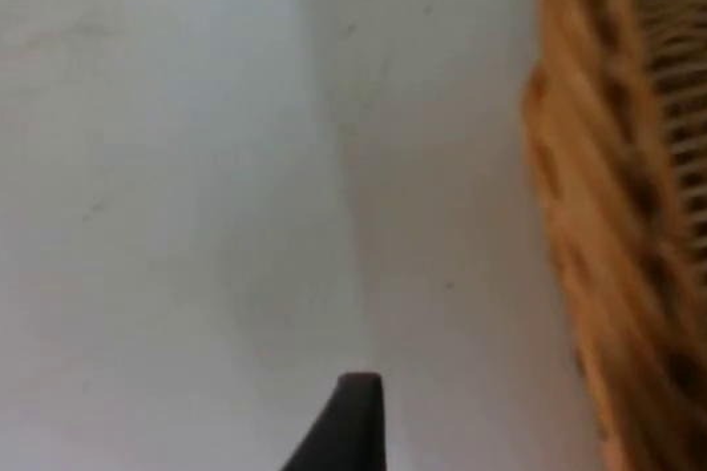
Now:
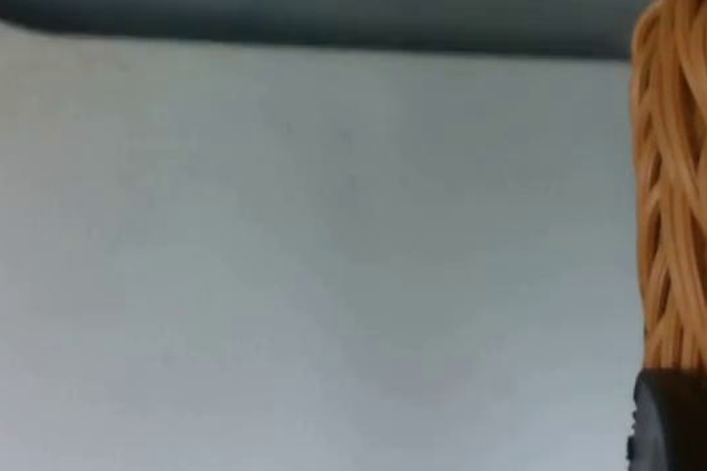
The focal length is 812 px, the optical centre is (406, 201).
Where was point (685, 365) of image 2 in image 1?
moved
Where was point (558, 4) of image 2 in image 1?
out of view
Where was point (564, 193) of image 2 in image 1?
out of view
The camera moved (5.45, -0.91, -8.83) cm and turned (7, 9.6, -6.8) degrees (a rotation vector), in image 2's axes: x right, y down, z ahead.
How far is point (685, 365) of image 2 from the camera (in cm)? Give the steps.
Match in image 1: it moved, so can't triangulate
Estimated depth ≈ 12.4 cm
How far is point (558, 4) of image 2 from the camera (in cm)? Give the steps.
Match in image 1: out of view, so can't triangulate
Estimated depth ≈ 38.9 cm
